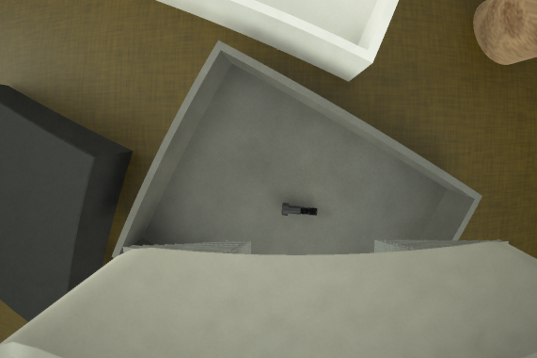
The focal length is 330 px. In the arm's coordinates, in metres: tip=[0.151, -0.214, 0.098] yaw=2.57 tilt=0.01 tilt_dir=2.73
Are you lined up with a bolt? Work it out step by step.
Bolt: at (297, 210)
Going straight down, the gripper lands at: (305, 213)
Gap right in the image ≈ -0.005 m
Gap up in the image ≈ 0.002 m
Image right, in the arm's axes = (cos(yaw), sin(yaw)) = (cos(2.57), sin(2.57)) = (-0.841, 0.541)
Image up, in the arm's axes = (-sin(yaw), cos(yaw)) = (-0.541, -0.841)
Move = gap right × image right + gap up × image up = -0.005 × (-0.841, 0.541) + 0.002 × (-0.541, -0.841) = (0.003, -0.004) m
Goal = tip + move = (0.151, -0.214) + (0.003, -0.004) = (0.154, -0.218) m
Length of the move = √(0.003² + (-0.004)²) = 0.005 m
Lined up (within 0.02 m)? 0.005 < 0.02, so yes
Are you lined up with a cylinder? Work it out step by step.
Cylinder: at (527, 20)
Going straight down, the gripper lands at: (305, 213)
Gap right in the image ≈ 0.124 m
Gap up in the image ≈ 0.112 m
Image right, in the arm's axes = (cos(yaw), sin(yaw)) = (cos(2.57), sin(2.57)) = (-0.841, 0.541)
Image up, in the arm's axes = (-sin(yaw), cos(yaw)) = (-0.541, -0.841)
Move = gap right × image right + gap up × image up = 0.124 × (-0.841, 0.541) + 0.112 × (-0.541, -0.841) = (-0.165, -0.027) m
Goal = tip + move = (0.151, -0.214) + (-0.165, -0.027) = (-0.014, -0.241) m
Length of the move = √((-0.165)² + (-0.027)²) = 0.167 m
Lined up (within 0.02 m)? 0.167 ≥ 0.02, so no
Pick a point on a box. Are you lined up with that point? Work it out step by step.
Box: at (29, 197)
Going straight down, the gripper lands at: (305, 213)
Gap right in the image ≈ -0.166 m
Gap up in the image ≈ 0.010 m
Image right, in the arm's axes = (cos(yaw), sin(yaw)) = (cos(2.57), sin(2.57)) = (-0.841, 0.541)
Image up, in the arm's axes = (-sin(yaw), cos(yaw)) = (-0.541, -0.841)
Move = gap right × image right + gap up × image up = -0.166 × (-0.841, 0.541) + 0.010 × (-0.541, -0.841) = (0.134, -0.098) m
Goal = tip + move = (0.151, -0.214) + (0.134, -0.098) = (0.285, -0.312) m
Length of the move = √(0.134² + (-0.098)²) = 0.166 m
Lined up (within 0.02 m)? 0.166 ≥ 0.02, so no
